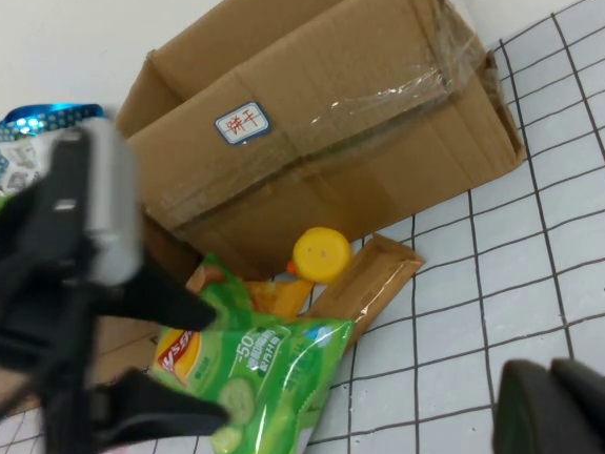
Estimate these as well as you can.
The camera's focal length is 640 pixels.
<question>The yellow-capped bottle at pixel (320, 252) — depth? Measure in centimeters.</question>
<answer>52.0 cm.</answer>
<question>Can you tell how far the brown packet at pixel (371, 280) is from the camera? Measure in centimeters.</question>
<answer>48.0 cm.</answer>
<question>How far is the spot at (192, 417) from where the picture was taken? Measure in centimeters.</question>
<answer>31.3 cm.</answer>
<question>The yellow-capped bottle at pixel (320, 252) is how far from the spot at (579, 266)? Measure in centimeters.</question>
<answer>19.7 cm.</answer>
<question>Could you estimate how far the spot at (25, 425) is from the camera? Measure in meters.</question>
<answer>0.679 m.</answer>
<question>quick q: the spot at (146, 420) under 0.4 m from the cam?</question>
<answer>Yes.</answer>
